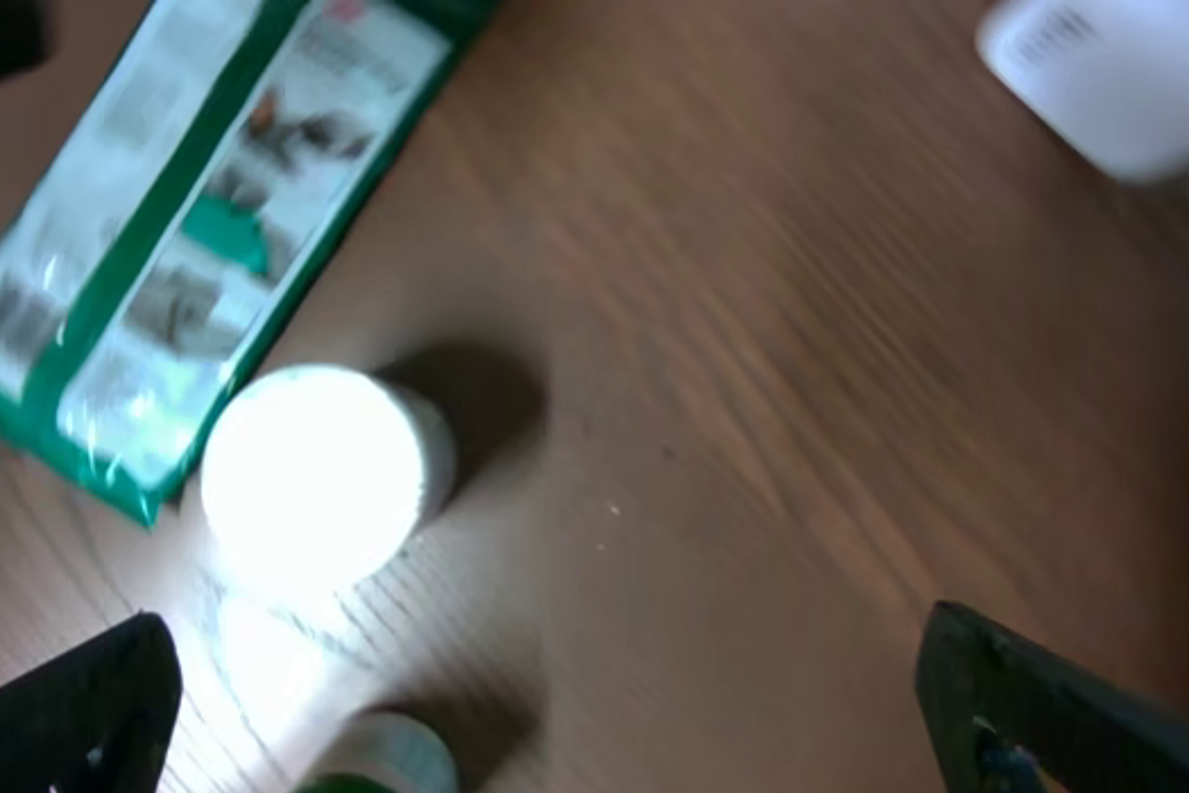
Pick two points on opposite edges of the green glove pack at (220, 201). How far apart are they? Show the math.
True size ~ 13.4 cm
Edge pixels: (87, 113), (321, 267)
Size in the image = sqrt((321 - 87)**2 + (267 - 113)**2) = 280 px
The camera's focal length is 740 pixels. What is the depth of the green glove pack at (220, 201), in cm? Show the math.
Depth = focal length * true size / size in the image = 740 * 13.4 / 280 = 35.4 cm
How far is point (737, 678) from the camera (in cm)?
32.8
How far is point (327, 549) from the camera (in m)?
0.27
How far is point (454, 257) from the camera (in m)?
0.34
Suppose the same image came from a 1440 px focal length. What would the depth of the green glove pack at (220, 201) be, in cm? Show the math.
Depth = focal length * true size / size in the image = 1440 * 13.4 / 280 = 68.9 cm
